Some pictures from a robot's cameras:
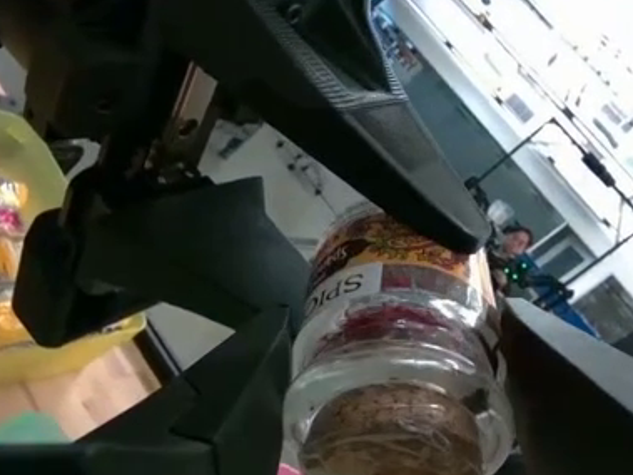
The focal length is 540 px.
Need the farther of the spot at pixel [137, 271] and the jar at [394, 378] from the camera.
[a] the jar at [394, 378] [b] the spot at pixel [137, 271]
b

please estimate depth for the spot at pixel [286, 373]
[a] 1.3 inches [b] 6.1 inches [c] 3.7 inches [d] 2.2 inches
c

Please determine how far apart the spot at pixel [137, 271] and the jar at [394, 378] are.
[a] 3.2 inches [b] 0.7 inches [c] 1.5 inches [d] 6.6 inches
a

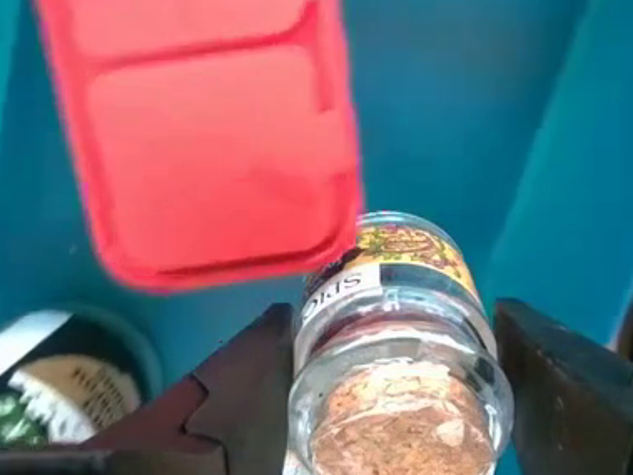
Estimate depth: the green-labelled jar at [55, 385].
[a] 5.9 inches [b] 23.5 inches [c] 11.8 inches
a

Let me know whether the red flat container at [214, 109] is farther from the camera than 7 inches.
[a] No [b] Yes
a

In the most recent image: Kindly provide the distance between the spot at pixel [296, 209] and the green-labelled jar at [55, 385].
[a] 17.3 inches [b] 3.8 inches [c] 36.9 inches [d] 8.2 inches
b

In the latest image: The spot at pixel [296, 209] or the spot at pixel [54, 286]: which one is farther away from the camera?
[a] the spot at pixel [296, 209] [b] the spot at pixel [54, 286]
b

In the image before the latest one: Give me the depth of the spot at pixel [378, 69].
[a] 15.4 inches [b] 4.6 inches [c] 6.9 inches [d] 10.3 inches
b

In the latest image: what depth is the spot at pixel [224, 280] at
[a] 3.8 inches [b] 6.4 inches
a

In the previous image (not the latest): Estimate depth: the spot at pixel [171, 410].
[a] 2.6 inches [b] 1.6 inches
a

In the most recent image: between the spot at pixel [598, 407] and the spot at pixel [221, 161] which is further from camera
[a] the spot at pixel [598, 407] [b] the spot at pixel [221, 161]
b

